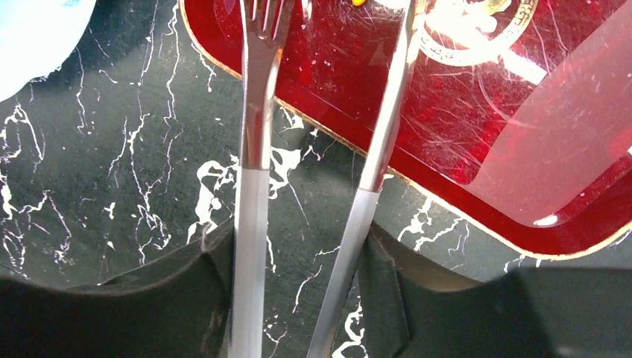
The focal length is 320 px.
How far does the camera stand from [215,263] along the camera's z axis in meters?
0.09

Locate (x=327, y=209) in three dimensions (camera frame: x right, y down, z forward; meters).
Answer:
(0.007, 0.018, 0.205)

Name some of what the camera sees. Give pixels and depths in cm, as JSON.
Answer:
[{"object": "dark red tray", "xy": [522, 194], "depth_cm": 17.2}]

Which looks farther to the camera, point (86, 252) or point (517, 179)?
point (86, 252)

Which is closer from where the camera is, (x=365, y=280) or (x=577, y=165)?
(x=365, y=280)

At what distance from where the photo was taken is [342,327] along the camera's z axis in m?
0.24

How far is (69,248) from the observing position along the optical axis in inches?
10.85

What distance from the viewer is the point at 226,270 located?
10.4cm

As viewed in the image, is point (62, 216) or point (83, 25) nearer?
point (83, 25)

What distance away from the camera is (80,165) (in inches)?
9.28

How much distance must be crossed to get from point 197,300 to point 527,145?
0.17m

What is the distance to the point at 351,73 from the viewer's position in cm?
16.7

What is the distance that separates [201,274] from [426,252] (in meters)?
0.16

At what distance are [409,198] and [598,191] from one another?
9.3cm

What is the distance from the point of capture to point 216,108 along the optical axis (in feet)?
0.64

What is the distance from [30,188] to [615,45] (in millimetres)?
384

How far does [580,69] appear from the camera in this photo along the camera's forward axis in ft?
0.48

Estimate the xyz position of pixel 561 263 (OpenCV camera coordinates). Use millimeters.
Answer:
(142, 47, 185)
